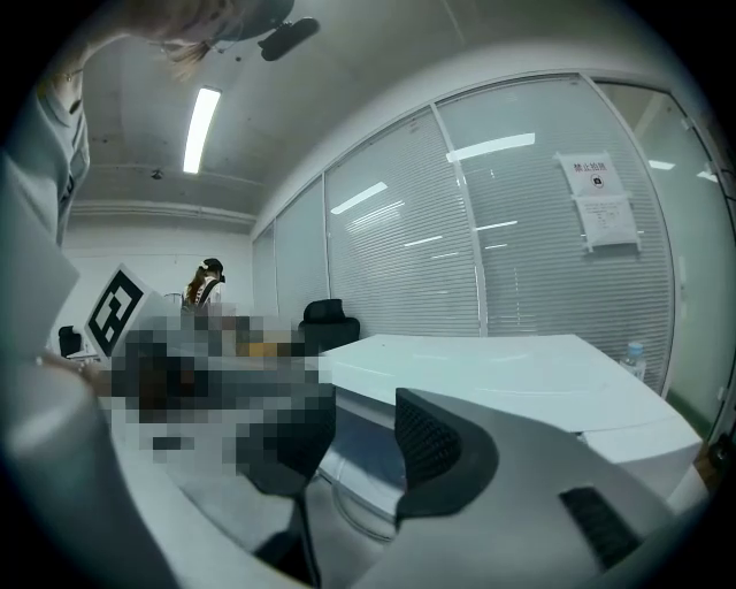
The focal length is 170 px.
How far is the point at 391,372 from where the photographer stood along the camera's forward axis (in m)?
0.208

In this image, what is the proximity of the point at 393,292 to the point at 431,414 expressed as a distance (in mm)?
956

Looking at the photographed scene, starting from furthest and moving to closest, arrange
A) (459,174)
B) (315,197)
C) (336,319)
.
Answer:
(315,197) → (336,319) → (459,174)

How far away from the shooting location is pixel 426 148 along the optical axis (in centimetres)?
81.2

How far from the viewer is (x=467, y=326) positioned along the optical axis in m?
0.765

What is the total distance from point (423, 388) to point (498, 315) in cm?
75.2

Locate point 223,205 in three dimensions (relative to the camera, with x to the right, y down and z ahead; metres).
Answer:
(-2.444, -1.590, 2.203)

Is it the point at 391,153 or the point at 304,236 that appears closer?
the point at 391,153

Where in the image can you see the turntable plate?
(352,506)

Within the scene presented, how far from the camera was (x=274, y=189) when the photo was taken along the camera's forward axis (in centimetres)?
205.1

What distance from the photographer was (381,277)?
1.063 meters

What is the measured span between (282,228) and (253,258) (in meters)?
1.181

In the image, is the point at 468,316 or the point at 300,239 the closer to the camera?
the point at 468,316

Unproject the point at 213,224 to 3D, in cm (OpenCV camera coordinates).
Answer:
(-264.9, -127.4, 223.3)

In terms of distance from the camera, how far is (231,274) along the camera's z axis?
244.4 cm

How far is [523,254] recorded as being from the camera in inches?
23.22

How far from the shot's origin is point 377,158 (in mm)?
1024

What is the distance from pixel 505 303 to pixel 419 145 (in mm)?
1025
